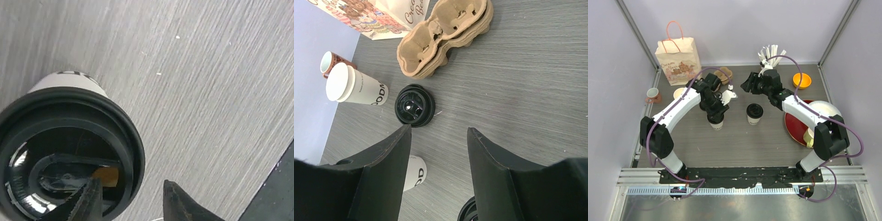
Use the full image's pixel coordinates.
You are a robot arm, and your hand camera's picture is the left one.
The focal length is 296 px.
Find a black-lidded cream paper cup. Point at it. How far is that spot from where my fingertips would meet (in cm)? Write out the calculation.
Where the fingertips would meet: pixel (131, 185), depth ≈ 14.9 cm
Black-lidded cream paper cup: pixel (59, 147), depth ≈ 15.6 cm
Ahead = object depth − fingertip depth = 15.6 − 14.9 = 0.7 cm
Right of the fingertips ≈ -3.9 cm
Down from the fingertips ≈ -1.9 cm
Straight-line distance = √(ahead² + right² + down²) = √(0.7² + (-3.9)² + (-1.9)²) = 4.4 cm
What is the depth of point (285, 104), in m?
0.30
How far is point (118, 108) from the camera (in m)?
0.16
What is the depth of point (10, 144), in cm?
14.8
